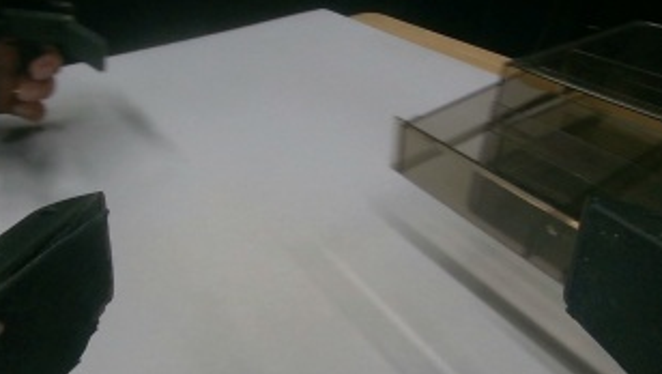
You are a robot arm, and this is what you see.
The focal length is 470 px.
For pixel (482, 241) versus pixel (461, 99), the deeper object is pixel (482, 241).
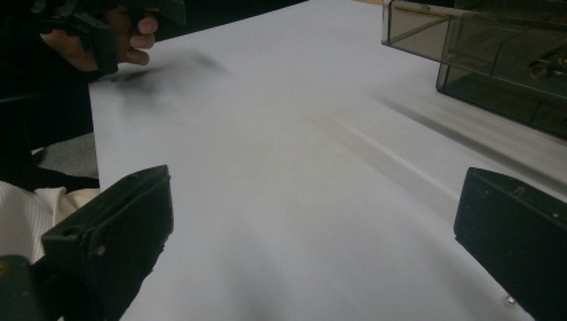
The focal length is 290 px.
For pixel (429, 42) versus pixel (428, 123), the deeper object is pixel (428, 123).
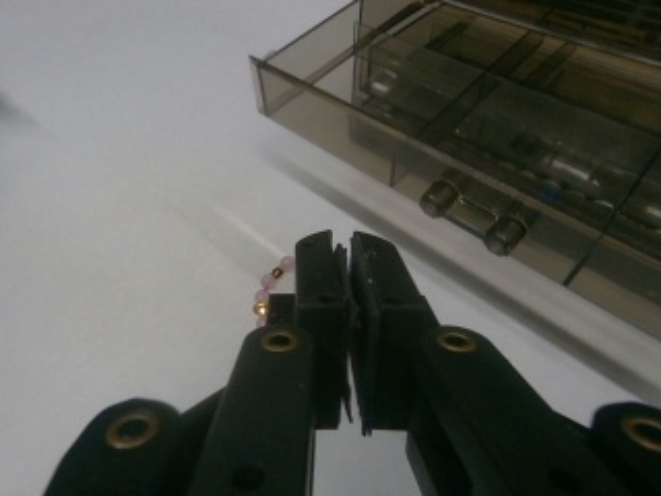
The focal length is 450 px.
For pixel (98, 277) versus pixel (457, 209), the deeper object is pixel (98, 277).
